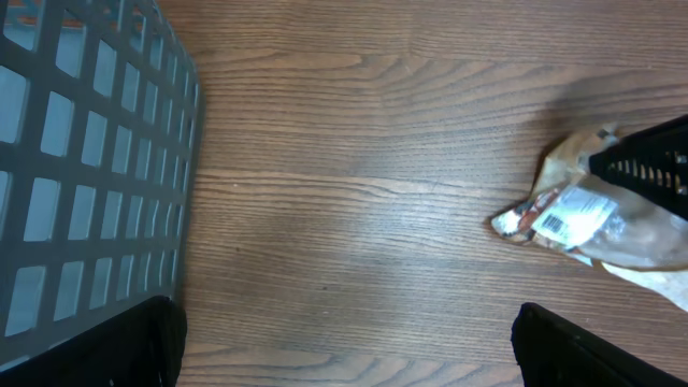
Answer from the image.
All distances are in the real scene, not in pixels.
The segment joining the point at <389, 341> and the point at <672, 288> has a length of 25.9 cm.
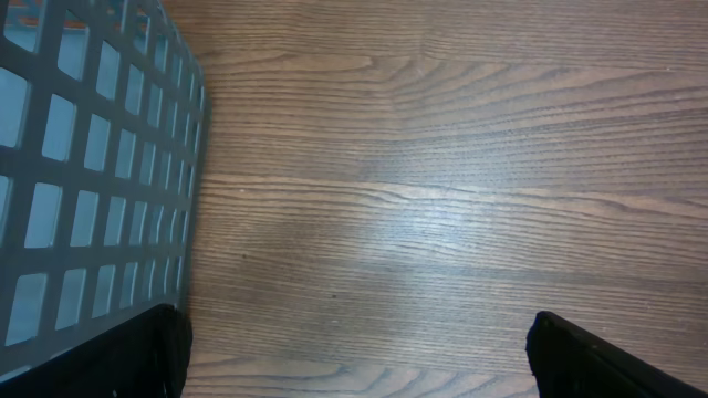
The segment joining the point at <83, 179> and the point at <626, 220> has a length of 40.8 cm.
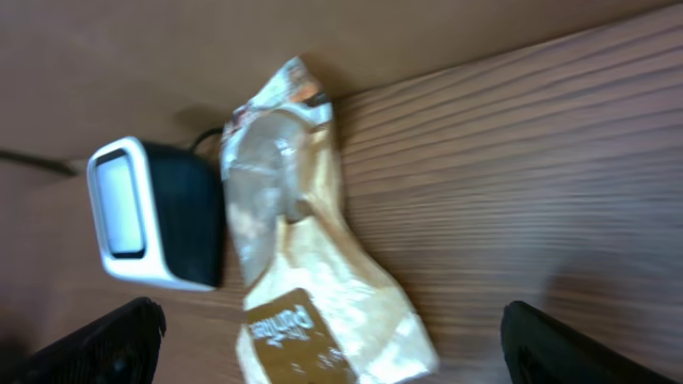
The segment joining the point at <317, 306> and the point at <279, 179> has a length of 8.7 cm.
